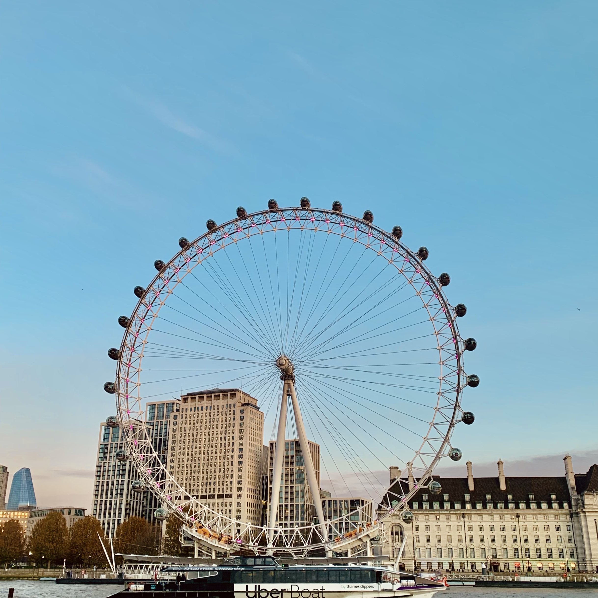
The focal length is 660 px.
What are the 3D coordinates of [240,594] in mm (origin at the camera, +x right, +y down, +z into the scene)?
(-4711, 23912, 53031)

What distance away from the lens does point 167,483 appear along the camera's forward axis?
73.8 metres

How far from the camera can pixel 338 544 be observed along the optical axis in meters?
71.8

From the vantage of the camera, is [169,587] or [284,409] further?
[284,409]

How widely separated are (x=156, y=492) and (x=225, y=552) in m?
10.3

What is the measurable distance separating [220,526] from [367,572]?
81.7 ft

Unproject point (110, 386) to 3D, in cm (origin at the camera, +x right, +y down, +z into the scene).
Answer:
(-2147, 993, 7469)

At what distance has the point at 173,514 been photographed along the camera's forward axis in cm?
7894

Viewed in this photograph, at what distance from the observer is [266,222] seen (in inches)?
3012

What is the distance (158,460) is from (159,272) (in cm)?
2147

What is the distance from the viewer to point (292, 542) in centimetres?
7319

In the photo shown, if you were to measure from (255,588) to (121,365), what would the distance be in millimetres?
31788

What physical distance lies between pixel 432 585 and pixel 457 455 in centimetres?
1336

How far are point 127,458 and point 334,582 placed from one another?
3115cm

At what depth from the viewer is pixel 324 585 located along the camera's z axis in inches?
2109

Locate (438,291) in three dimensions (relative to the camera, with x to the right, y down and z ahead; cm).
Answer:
(1536, -82, 7212)

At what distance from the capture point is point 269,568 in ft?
178

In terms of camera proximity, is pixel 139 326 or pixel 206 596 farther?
pixel 139 326

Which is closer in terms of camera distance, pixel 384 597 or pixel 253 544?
pixel 384 597

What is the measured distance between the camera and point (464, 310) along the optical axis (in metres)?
71.6

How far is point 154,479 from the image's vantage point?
2854 inches
